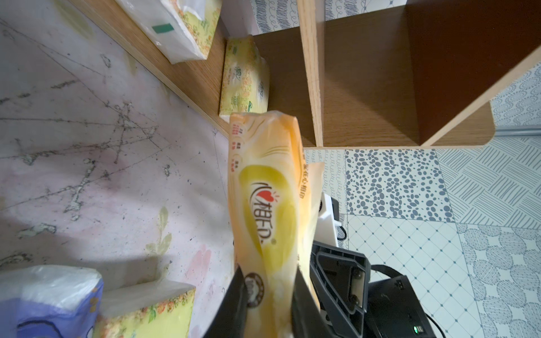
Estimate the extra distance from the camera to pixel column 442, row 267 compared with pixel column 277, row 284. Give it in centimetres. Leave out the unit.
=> 53.6
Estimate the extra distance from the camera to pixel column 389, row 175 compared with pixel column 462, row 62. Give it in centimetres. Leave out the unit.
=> 57.2
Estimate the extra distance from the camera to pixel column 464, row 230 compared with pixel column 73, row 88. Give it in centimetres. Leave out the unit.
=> 48.6
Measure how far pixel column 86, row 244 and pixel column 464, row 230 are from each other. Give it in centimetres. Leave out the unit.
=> 94.2
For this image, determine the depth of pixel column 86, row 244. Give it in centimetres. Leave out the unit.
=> 15.2
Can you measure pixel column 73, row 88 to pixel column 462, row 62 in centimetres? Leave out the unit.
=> 35.8
